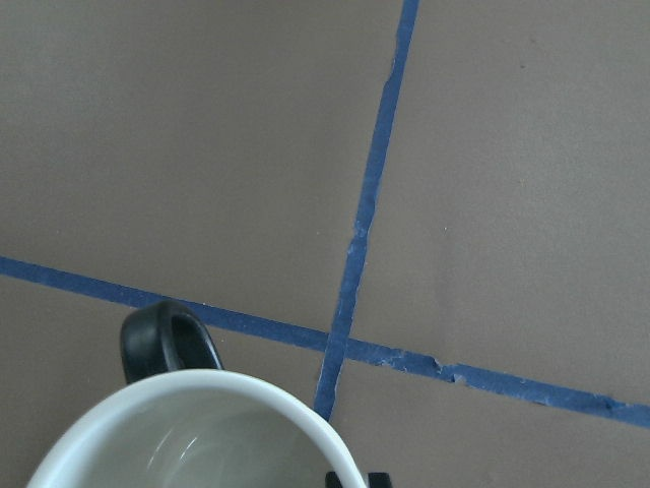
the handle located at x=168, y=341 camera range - 16.8 cm
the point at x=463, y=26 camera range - 29.6 cm
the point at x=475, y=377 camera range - 22.4 cm
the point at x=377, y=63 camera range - 29.1 cm
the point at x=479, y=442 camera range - 21.4 cm
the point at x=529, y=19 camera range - 29.5 cm
